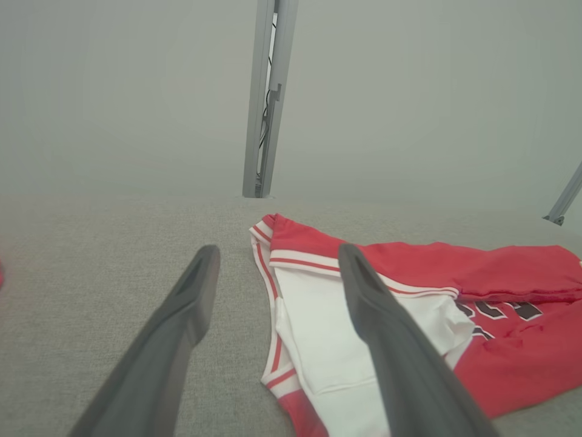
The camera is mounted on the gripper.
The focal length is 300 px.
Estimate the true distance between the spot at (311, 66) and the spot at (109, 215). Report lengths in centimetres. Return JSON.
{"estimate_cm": 51.2}
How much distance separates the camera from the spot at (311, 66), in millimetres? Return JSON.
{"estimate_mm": 645}
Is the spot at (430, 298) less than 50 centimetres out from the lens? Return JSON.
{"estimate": true}
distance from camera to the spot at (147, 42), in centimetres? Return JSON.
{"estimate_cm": 54.7}
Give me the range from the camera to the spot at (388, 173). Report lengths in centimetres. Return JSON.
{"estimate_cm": 81.0}
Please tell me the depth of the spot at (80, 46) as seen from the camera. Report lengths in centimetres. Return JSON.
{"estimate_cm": 52.5}
